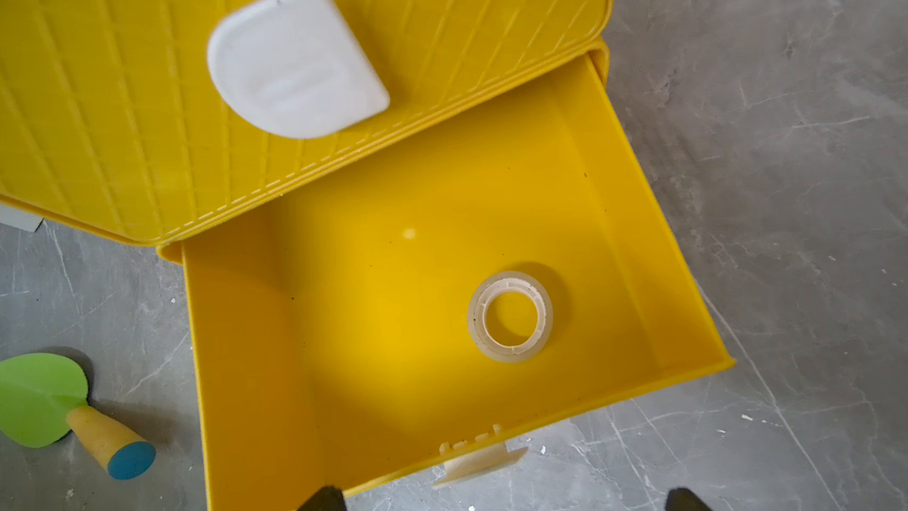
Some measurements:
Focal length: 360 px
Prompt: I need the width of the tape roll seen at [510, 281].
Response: 41mm

